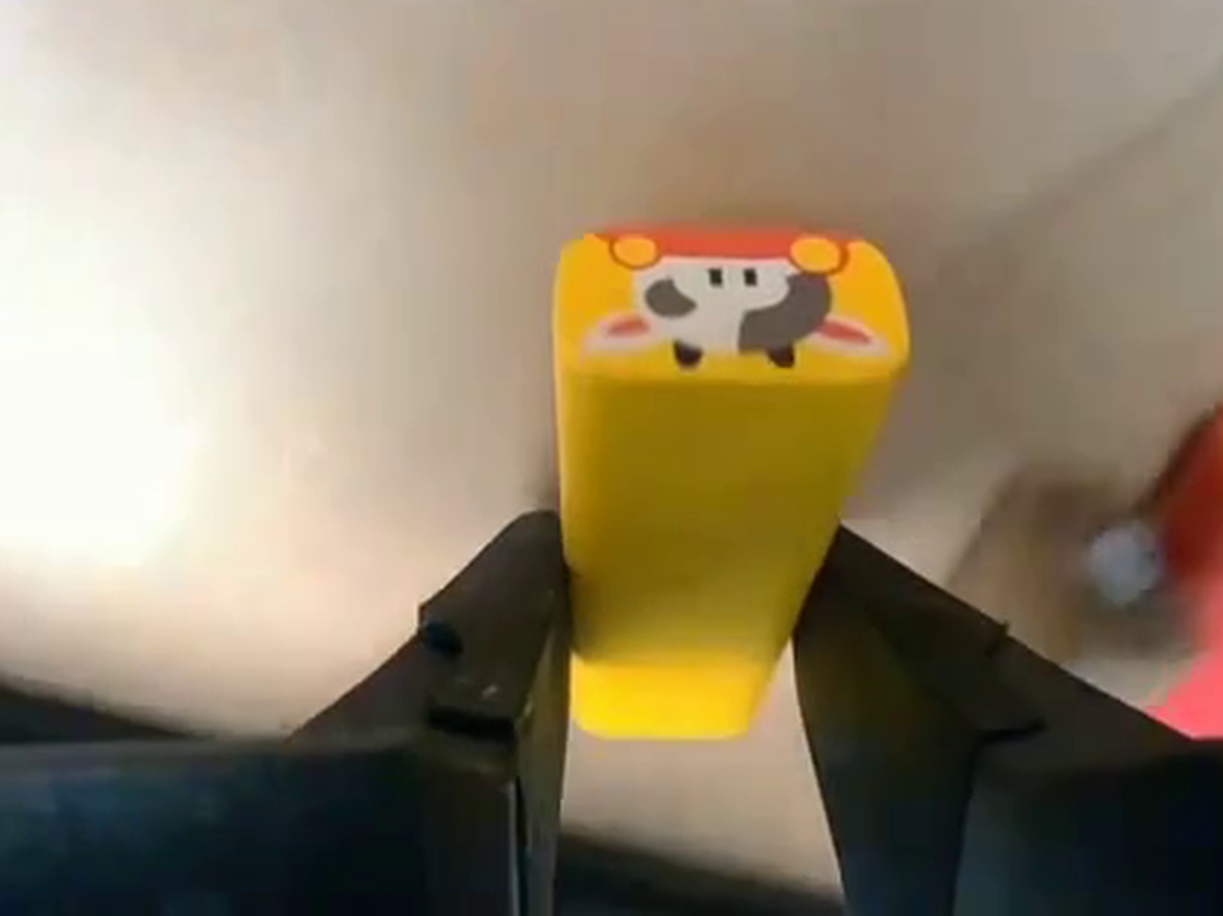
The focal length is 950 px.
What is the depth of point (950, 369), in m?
0.10
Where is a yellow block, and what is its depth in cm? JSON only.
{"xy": [728, 328], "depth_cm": 6.8}
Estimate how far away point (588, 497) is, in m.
0.08
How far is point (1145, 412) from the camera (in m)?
0.11
